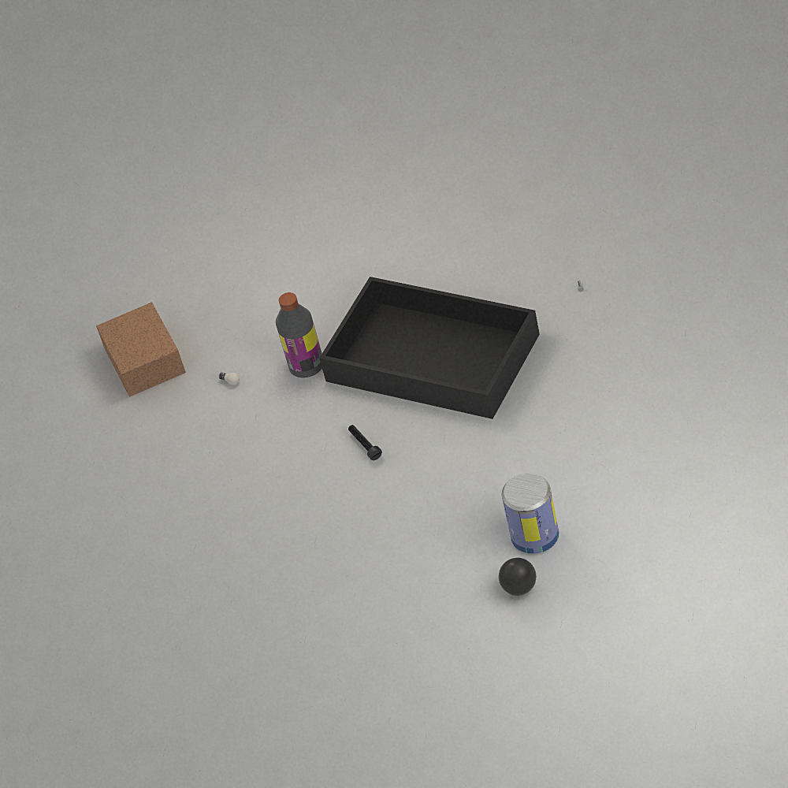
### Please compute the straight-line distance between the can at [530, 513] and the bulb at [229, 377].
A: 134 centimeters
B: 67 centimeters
B

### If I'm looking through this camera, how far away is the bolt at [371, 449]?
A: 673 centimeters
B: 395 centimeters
B

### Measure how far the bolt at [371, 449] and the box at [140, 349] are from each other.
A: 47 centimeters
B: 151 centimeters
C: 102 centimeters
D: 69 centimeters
A

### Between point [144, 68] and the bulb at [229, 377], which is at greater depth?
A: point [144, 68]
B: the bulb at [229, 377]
A

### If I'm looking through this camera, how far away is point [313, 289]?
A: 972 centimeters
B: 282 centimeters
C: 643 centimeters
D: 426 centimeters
D

